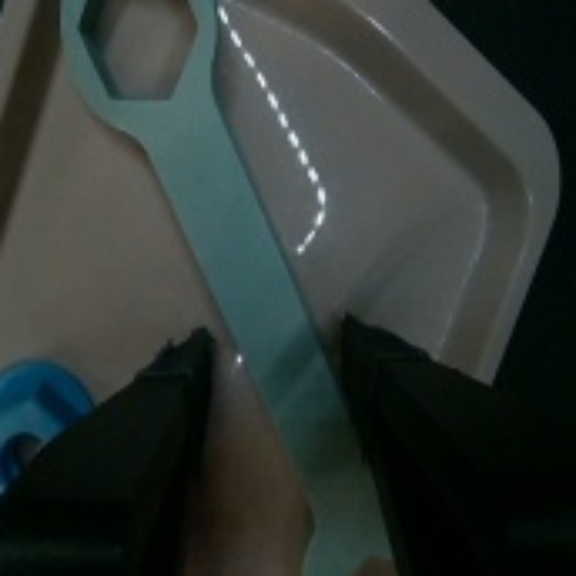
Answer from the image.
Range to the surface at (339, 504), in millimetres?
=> 144 mm
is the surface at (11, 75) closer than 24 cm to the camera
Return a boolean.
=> true
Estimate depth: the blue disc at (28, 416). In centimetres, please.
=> 12.8 cm
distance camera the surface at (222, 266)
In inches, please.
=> 5.2 in
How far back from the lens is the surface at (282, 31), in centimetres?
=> 14.0 cm
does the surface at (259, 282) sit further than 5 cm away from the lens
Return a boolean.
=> true
